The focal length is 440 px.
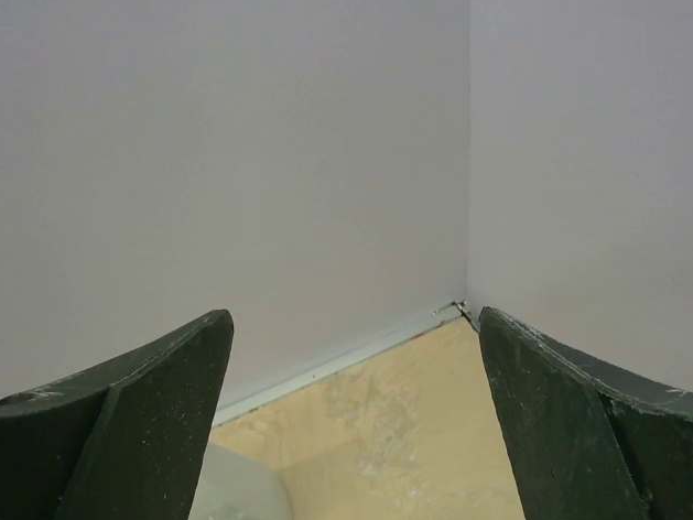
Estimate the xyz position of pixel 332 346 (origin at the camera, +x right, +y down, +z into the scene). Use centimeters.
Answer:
(-2.2, 13.4, 67.2)

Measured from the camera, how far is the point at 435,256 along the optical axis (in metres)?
0.635

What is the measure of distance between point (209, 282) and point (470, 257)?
0.376 m

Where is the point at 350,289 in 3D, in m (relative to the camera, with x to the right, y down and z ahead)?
(0.006, 0.041, 0.613)

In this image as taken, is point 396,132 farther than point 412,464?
No

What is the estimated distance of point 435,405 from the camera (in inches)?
23.10

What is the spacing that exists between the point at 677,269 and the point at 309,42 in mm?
356

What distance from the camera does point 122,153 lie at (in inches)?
15.72

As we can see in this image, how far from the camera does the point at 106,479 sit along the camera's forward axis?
77mm

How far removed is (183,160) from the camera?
423 mm

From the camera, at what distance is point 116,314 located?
498 mm

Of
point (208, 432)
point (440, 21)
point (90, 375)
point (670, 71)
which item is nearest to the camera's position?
point (90, 375)

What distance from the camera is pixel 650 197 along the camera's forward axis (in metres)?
0.311

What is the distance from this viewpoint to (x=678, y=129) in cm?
27.2

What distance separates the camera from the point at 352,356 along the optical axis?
67.2 cm

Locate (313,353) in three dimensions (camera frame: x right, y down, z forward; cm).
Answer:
(-5.1, 14.3, 66.6)

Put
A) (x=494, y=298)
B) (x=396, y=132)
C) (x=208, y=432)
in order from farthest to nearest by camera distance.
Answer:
(x=494, y=298), (x=396, y=132), (x=208, y=432)

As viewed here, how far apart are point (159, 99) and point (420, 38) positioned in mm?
255

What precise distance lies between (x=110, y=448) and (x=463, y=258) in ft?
2.046

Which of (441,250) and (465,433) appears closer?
(465,433)

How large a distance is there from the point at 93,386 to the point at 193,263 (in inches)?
16.98

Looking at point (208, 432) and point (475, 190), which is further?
point (475, 190)

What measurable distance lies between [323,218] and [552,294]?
0.278 metres
